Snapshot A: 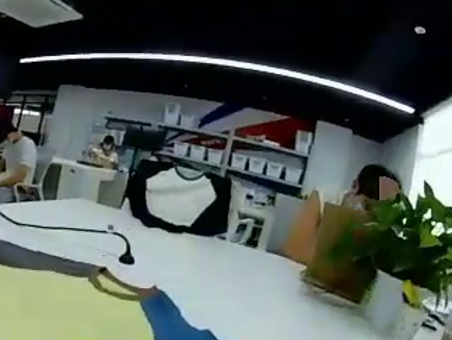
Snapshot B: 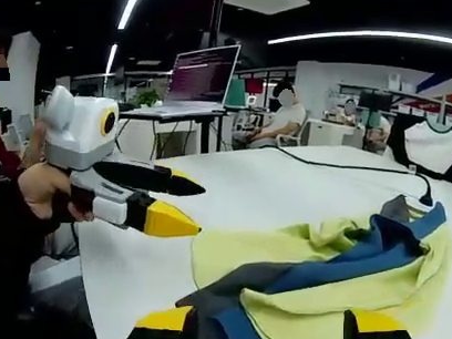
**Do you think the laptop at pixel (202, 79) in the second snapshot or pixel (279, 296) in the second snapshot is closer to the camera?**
Pixel (279, 296) in the second snapshot.

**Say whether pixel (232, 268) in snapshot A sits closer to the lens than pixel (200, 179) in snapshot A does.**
Yes.

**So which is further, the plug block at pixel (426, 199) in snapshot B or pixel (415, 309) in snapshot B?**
The plug block at pixel (426, 199) in snapshot B.

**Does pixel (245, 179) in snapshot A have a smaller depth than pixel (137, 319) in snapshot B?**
No.

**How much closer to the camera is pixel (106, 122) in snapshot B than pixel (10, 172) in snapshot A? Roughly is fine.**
1.7 m.

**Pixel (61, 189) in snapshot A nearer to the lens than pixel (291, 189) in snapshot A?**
Yes.

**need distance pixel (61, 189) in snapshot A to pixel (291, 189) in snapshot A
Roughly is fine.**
3.6 m.

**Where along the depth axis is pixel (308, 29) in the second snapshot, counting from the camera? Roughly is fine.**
3.7 m.

